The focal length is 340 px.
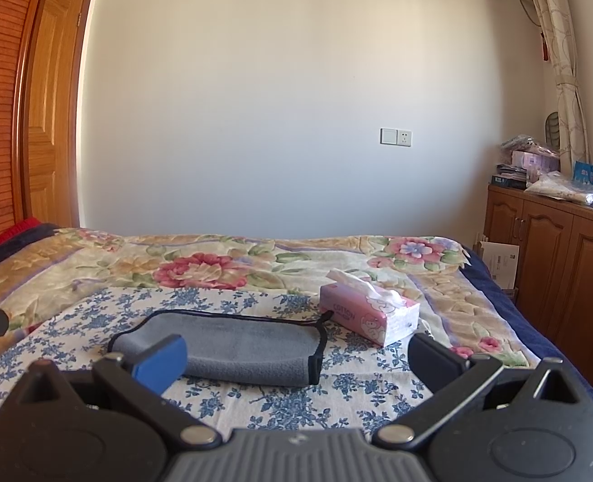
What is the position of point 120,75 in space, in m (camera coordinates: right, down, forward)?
(-1.083, -1.033, 1.685)

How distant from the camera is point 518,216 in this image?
138.8cm

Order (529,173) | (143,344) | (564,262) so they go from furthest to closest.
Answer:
(529,173), (564,262), (143,344)

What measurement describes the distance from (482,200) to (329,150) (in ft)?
3.074

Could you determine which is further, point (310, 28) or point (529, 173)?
point (310, 28)

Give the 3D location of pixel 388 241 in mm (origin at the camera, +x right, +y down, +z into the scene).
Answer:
(300, -1, 1078)

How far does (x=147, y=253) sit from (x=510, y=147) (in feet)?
6.052

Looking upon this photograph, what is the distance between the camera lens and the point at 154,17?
158.9cm

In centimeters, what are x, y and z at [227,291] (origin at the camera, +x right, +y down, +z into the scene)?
(-14.3, 10.3, 67.9)

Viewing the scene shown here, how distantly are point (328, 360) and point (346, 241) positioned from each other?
2.125 ft

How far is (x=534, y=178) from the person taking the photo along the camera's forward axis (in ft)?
4.377

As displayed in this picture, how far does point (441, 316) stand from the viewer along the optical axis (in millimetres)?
622

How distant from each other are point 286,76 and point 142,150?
3.072 feet

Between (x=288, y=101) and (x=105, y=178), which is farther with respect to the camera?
(x=105, y=178)

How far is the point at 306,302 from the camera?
65.1 cm

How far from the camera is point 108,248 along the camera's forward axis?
3.209ft

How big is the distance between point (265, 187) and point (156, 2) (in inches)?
55.70

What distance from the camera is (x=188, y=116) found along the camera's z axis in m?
1.743

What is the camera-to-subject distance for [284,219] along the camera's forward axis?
6.088 ft

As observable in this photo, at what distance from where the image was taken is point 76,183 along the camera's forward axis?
1810mm

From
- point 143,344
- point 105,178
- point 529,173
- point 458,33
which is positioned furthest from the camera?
point 105,178

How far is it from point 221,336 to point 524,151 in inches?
66.81
